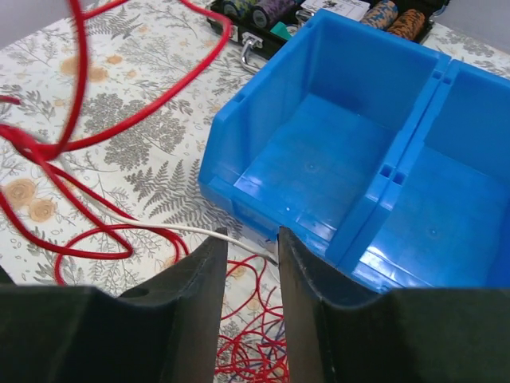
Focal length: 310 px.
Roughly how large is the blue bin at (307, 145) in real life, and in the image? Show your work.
Actual size ~ 24.8 cm
Opposite edges: (260, 232), (364, 26)
Size in the image = sqrt((364 - 260)**2 + (232 - 26)**2) = 231 px
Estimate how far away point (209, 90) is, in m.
0.443
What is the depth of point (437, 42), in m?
0.510
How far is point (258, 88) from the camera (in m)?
0.291
